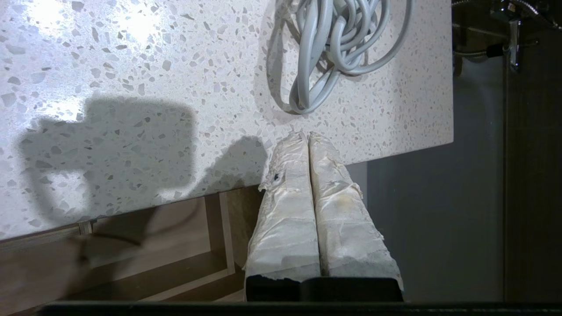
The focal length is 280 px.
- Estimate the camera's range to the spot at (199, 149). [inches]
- approx. 6 inches
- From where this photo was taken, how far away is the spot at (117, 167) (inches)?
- approx. 6 inches
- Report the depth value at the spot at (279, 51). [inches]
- approx. 7 inches
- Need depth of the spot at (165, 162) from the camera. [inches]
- approx. 6 inches
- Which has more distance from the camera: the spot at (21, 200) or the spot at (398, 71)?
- the spot at (398, 71)
